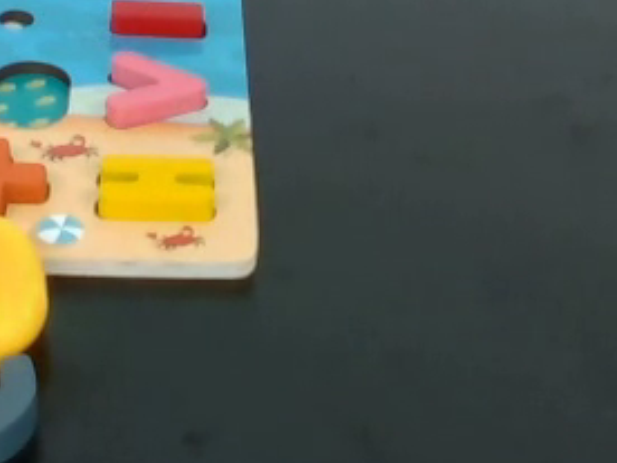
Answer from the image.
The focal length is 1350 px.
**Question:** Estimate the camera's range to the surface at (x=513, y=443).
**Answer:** 31.3 centimeters

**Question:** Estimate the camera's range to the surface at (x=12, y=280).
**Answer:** 31.1 centimeters

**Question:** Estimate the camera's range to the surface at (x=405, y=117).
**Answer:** 40.9 centimeters

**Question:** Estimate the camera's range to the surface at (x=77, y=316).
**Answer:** 32.8 centimeters

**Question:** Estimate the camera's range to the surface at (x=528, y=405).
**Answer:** 32.3 centimeters

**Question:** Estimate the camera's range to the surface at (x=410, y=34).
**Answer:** 44.6 centimeters

